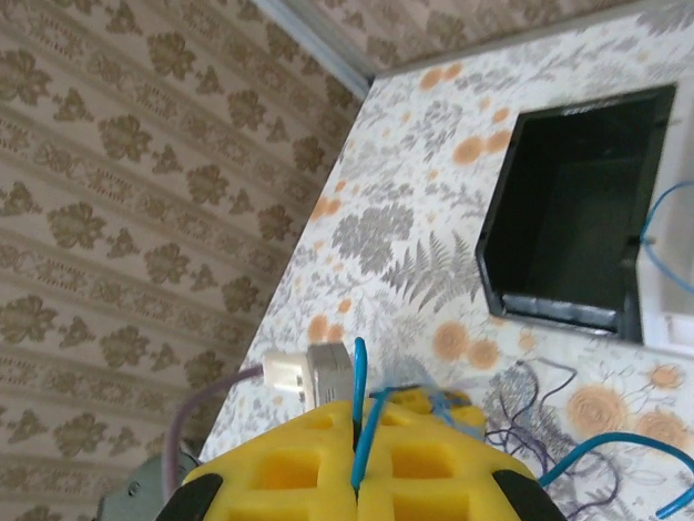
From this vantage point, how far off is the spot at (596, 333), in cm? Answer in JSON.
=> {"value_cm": 31.4}
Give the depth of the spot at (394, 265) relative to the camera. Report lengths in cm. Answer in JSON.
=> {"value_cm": 54.2}
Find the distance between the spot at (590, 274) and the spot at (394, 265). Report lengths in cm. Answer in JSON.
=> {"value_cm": 23.2}
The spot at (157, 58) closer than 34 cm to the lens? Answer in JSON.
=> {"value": false}
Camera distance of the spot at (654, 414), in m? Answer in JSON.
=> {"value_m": 0.297}
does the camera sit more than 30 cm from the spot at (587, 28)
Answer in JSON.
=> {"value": true}
